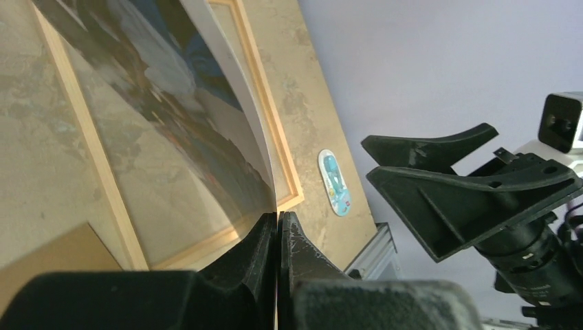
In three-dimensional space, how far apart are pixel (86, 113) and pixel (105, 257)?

around 0.183m

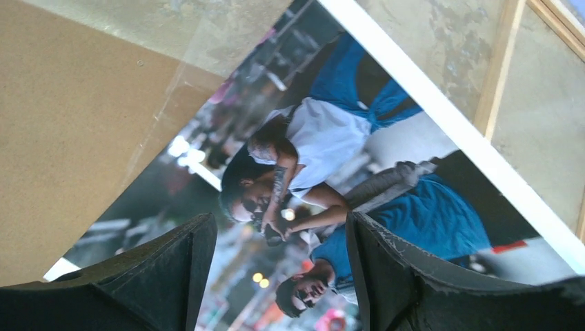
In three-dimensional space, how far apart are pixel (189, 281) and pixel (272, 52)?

around 0.179m

